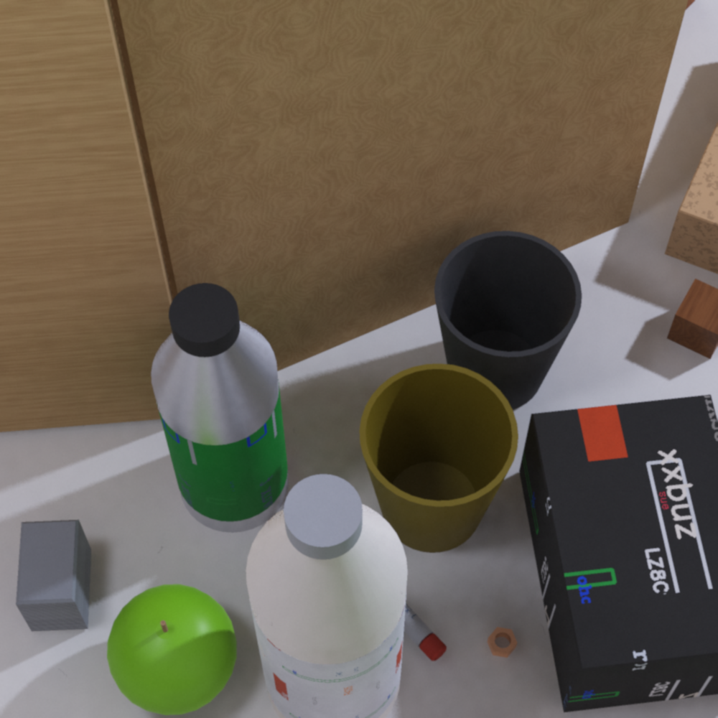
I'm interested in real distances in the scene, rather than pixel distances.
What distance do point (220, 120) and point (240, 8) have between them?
6.4 centimetres

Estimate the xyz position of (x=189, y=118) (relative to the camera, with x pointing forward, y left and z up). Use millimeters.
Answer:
(634, 70, 99)

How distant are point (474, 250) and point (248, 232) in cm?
13.6

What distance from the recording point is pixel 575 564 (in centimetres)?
72.2

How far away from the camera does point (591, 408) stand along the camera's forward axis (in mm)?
762

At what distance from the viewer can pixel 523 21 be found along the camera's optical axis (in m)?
0.685

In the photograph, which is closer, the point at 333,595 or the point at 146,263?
the point at 333,595

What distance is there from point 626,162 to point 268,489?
26.5 centimetres

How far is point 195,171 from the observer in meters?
0.666

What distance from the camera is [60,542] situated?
29.83 inches

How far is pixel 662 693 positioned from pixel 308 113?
329 mm

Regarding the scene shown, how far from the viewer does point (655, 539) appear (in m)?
0.728

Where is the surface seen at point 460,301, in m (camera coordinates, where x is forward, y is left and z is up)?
(0.824, -0.055, 0.031)

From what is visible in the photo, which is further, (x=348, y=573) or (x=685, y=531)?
(x=685, y=531)

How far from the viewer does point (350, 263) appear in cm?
79.1

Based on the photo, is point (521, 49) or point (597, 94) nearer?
point (521, 49)

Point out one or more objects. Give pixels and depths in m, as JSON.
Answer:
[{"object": "bottle", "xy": [328, 604], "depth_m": 0.609}]

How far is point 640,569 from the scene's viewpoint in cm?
72.1
